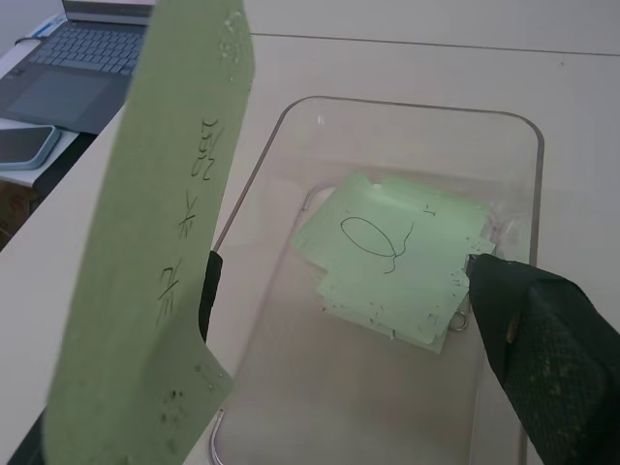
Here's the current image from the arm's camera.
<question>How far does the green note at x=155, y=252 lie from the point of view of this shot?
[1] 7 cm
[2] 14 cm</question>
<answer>[1]</answer>
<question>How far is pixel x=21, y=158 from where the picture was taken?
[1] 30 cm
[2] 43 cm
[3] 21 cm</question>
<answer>[2]</answer>
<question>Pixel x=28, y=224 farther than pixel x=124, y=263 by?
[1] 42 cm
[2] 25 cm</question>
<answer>[2]</answer>
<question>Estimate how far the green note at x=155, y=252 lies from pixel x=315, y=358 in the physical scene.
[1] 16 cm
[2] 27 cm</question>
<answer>[1]</answer>
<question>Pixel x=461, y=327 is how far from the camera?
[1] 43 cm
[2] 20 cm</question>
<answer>[2]</answer>
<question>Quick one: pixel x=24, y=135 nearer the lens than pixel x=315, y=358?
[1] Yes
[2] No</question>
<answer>[2]</answer>
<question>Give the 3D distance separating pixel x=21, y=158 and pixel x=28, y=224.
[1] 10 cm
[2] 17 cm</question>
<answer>[2]</answer>
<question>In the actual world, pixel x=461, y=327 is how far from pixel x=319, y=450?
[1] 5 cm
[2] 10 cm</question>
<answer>[2]</answer>
